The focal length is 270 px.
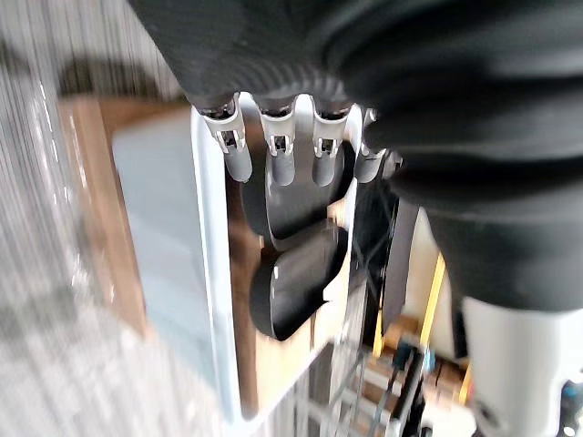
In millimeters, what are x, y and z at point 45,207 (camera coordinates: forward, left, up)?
(553, 516, 40)

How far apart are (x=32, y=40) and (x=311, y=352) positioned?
0.77m

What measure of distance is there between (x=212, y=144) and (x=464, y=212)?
0.27 meters

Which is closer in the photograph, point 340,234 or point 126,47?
point 340,234

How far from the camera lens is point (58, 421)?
66.9 centimetres

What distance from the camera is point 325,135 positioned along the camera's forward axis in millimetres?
137

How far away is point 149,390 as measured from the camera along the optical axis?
895 mm

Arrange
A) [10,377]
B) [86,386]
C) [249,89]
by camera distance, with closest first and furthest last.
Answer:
[249,89]
[10,377]
[86,386]

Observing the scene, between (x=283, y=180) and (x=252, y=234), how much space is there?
0.17 m

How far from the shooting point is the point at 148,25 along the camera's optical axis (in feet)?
0.21

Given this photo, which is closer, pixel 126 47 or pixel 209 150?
pixel 209 150

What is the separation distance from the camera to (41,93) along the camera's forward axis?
1.670 ft

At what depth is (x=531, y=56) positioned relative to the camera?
39 millimetres

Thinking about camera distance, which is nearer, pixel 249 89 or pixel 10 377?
pixel 249 89

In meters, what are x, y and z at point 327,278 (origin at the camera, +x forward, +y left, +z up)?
(0.506, -0.050, -0.095)

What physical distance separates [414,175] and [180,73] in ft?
0.24

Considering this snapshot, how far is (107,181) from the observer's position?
0.47 m

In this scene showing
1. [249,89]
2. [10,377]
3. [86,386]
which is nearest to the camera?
[249,89]

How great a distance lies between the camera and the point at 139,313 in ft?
1.86

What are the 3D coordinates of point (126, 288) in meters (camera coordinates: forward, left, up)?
(0.567, 0.359, -0.126)

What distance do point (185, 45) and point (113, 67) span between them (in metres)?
0.72

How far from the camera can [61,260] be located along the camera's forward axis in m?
0.60

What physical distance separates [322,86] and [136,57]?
76.6cm
